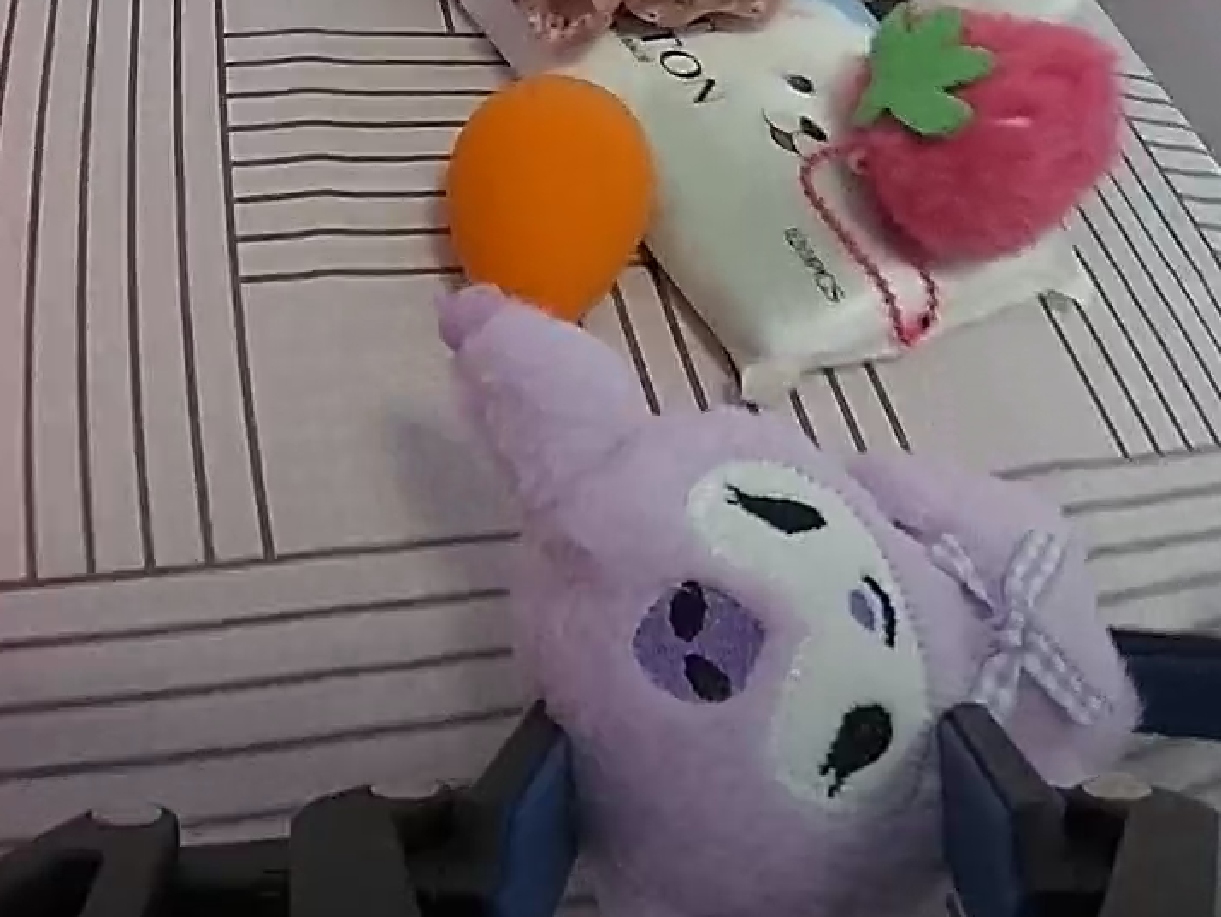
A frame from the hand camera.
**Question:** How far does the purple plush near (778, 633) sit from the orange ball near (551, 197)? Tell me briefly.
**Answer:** Roughly 11.1 cm.

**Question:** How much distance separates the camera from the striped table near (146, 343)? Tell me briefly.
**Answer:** Looks like 21.3 cm.

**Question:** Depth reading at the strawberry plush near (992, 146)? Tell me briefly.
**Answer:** Roughly 24.1 cm.

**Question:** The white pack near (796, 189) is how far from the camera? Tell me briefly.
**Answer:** Roughly 26.2 cm from the viewpoint.

